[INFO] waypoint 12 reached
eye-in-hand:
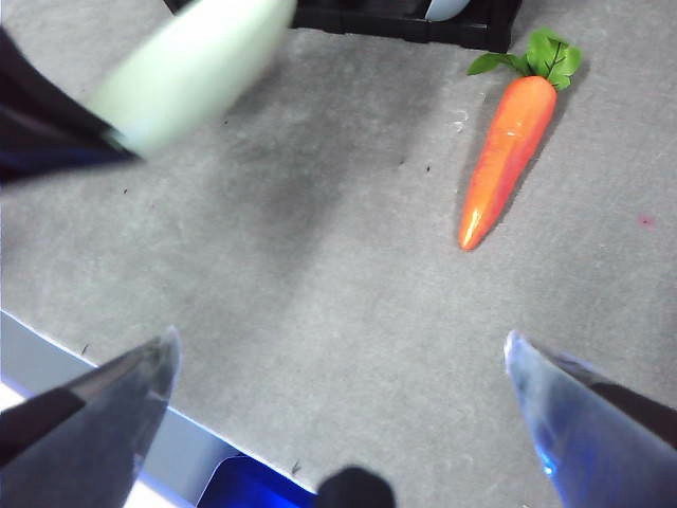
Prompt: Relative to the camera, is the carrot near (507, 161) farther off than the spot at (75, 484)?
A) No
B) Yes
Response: B) Yes

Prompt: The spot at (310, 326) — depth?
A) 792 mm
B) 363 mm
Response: B) 363 mm

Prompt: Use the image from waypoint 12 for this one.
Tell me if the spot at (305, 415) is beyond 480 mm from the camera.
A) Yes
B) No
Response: B) No

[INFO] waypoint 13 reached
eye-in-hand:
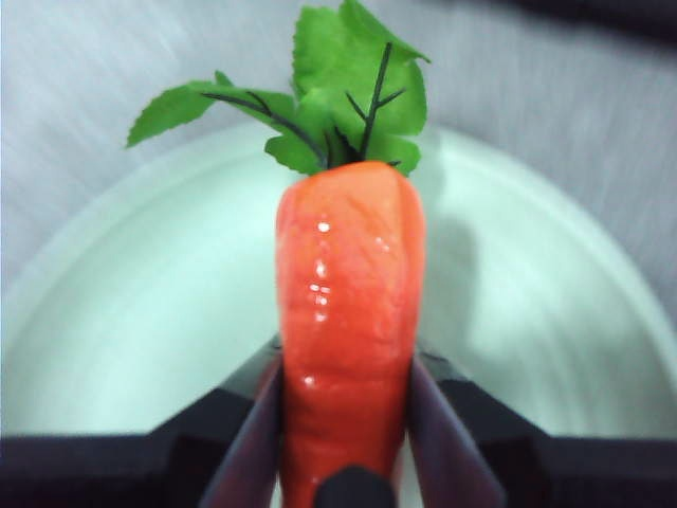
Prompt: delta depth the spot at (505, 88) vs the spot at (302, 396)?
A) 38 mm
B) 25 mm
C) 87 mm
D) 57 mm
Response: C) 87 mm

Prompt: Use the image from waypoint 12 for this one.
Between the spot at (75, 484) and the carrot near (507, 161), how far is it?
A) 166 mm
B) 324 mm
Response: B) 324 mm

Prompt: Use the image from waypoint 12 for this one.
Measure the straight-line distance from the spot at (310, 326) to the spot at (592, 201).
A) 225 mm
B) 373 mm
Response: A) 225 mm

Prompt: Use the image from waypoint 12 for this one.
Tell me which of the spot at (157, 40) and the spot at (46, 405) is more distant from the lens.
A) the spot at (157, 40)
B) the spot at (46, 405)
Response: A) the spot at (157, 40)

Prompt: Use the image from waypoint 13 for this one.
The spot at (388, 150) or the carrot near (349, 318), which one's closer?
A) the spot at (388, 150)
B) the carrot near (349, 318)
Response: B) the carrot near (349, 318)

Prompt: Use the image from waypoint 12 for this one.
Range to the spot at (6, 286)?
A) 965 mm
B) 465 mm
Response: B) 465 mm

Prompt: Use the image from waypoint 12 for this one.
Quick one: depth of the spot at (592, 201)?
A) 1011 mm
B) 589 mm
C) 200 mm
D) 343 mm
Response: D) 343 mm

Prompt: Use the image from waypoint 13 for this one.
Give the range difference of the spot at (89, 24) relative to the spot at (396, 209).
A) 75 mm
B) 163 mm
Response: B) 163 mm

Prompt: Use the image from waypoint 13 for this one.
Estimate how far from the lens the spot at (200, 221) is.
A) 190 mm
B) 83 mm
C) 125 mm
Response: A) 190 mm

